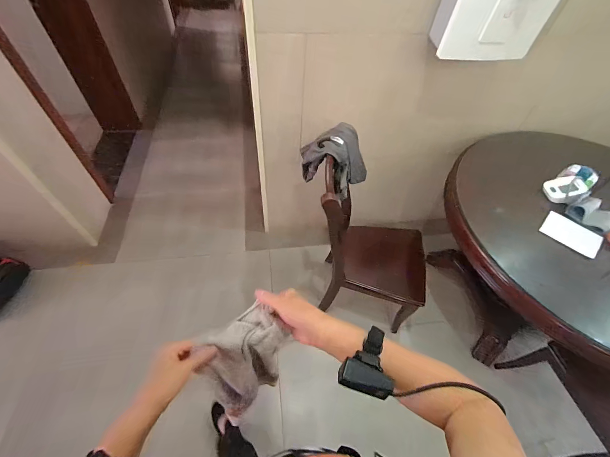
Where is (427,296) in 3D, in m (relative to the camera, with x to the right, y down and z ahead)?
(0.799, 0.443, 1.849)

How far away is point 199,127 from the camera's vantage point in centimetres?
255.7

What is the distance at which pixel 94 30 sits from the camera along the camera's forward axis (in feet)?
6.72

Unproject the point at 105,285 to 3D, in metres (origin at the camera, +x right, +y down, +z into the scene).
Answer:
(-1.245, 0.357, 1.778)

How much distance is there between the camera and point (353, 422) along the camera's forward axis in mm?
1249

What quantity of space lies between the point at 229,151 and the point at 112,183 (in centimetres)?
92.7

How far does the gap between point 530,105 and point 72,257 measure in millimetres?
2731

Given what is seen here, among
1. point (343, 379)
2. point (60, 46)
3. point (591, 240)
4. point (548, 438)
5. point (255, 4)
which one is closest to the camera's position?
point (343, 379)

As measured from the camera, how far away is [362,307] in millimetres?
1853

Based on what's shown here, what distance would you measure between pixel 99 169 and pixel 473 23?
2313mm

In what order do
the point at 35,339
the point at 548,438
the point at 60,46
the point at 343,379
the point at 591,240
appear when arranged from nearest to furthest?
the point at 343,379, the point at 591,240, the point at 548,438, the point at 35,339, the point at 60,46

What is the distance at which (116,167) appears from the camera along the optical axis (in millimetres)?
2235

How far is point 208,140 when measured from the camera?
2542 mm

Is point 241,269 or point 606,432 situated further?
point 241,269

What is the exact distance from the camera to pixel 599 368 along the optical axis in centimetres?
111.6

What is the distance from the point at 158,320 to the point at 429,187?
5.962 ft

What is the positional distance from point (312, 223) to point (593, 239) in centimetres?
129.3

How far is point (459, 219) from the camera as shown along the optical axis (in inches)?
46.37

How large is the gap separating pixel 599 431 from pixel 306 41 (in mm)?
1916

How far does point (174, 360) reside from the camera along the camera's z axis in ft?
1.35

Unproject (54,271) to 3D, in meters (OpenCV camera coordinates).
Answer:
(-1.462, 0.249, 1.659)

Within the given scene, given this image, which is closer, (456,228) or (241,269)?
(456,228)

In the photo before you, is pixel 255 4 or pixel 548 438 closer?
pixel 255 4
